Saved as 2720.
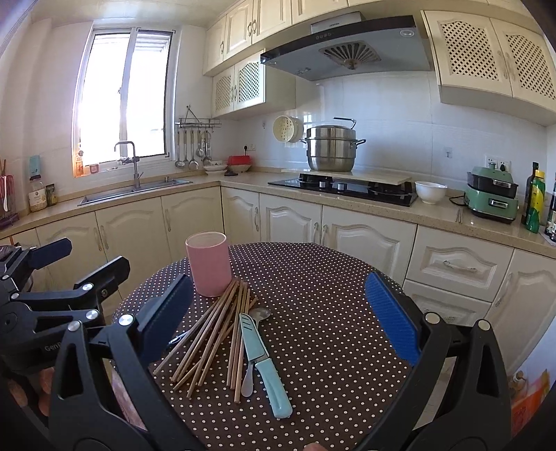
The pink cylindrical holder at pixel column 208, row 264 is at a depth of 14.5 inches.
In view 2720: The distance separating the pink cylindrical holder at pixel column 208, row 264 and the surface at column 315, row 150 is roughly 35.4 inches.
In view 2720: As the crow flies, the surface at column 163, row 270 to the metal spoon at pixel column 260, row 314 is 11.4 inches.
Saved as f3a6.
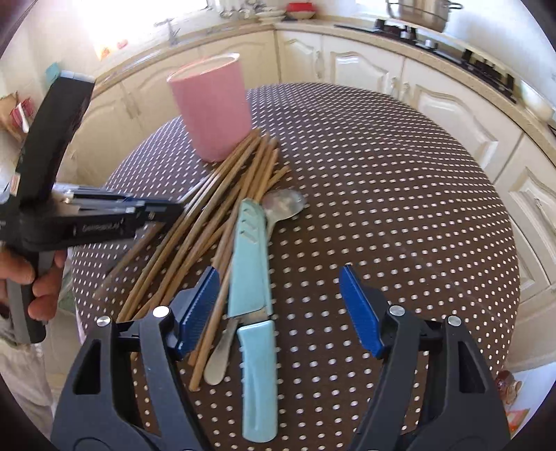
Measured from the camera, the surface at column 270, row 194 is 7.8 inches away.
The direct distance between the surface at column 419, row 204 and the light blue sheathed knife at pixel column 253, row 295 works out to 7.1 inches.
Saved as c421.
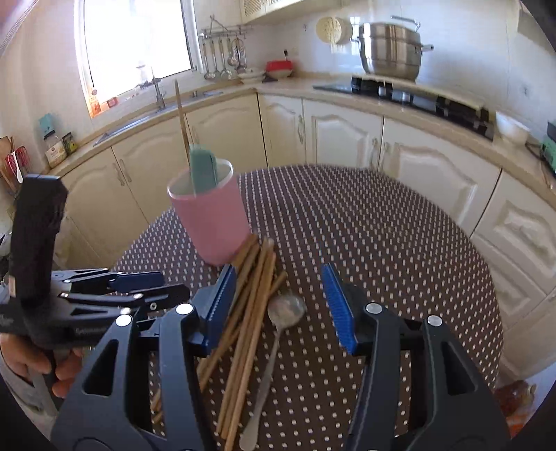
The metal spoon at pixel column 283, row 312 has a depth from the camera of 8.0 inches.
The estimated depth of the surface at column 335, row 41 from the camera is 39.8 inches.
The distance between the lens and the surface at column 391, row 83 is 24.1 inches.
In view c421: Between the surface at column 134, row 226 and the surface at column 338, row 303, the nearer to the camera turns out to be the surface at column 338, row 303.
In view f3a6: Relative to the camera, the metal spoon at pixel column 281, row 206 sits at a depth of 7.3 inches.
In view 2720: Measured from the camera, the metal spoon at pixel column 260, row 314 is 13.2 inches away.
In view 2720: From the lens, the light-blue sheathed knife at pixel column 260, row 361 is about 9.2 inches away.
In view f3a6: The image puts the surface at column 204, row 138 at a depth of 9.3 inches.
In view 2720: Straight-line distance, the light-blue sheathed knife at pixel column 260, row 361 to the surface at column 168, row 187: 49.0 inches.
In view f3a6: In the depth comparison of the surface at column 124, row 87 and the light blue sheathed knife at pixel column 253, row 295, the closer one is the light blue sheathed knife at pixel column 253, row 295.
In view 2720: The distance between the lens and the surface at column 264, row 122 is 70.7 inches.
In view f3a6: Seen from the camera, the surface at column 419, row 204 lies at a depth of 7.4 inches.
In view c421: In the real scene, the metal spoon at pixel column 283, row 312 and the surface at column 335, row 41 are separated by 58.7 inches, point to point.
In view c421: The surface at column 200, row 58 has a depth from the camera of 48.7 inches.
